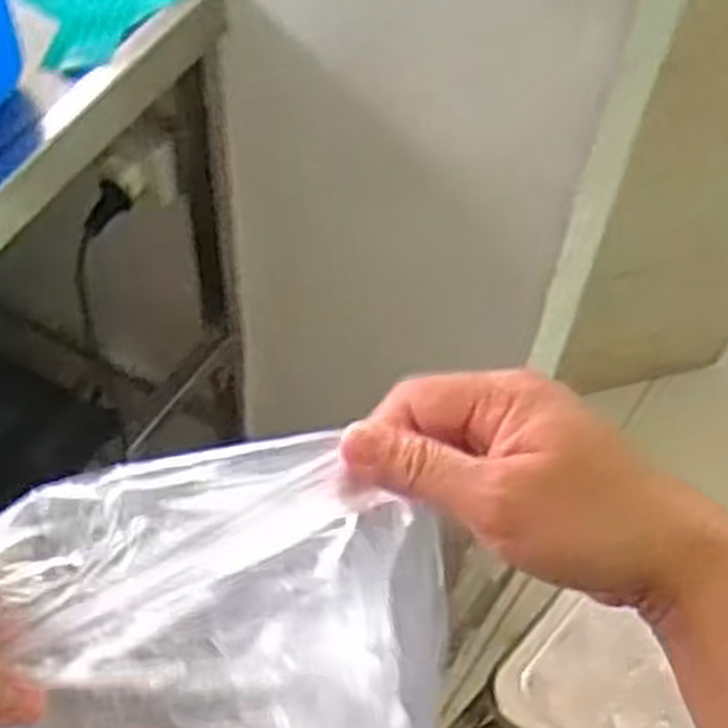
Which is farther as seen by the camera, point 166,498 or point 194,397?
point 194,397

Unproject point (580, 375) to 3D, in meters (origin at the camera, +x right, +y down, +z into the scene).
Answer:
(0.309, 0.025, 1.582)

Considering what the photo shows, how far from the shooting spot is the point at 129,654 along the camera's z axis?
14.90 inches

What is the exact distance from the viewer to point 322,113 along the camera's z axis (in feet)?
2.934

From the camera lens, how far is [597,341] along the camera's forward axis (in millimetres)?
1540

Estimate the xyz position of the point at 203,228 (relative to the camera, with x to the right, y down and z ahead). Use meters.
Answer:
(-0.159, -0.129, 1.051)

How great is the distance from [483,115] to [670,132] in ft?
1.966

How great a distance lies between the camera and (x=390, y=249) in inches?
38.67

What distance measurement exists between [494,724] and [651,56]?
1.973 ft

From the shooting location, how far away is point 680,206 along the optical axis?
140.3 cm

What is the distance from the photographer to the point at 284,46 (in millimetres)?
858

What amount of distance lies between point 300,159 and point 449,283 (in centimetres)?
17.0

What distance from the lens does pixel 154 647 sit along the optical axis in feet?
1.260

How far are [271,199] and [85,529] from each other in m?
0.688

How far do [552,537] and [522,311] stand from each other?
583 millimetres

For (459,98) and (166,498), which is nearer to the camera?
(166,498)

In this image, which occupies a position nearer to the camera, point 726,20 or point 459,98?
point 459,98

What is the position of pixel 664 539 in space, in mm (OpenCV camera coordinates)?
(98, 59, 350)

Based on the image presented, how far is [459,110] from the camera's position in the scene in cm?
81.2

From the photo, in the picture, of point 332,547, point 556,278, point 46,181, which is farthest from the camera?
point 556,278

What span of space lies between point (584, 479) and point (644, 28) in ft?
1.496

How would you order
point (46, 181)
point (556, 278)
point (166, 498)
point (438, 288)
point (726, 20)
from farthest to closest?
point (726, 20), point (438, 288), point (556, 278), point (46, 181), point (166, 498)

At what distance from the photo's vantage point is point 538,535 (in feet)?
1.161
